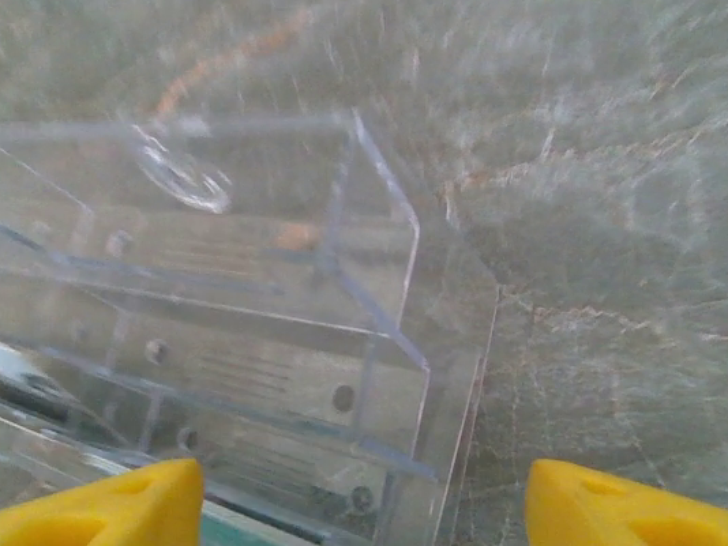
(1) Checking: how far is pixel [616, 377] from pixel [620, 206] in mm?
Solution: Approx. 49 mm
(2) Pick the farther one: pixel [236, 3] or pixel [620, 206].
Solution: Pixel [236, 3]
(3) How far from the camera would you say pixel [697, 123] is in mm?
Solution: Approx. 150 mm
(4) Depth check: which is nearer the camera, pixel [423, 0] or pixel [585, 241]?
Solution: Pixel [585, 241]
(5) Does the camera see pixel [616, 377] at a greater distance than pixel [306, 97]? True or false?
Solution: False
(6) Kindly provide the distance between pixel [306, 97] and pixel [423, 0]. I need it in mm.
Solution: Approx. 58 mm
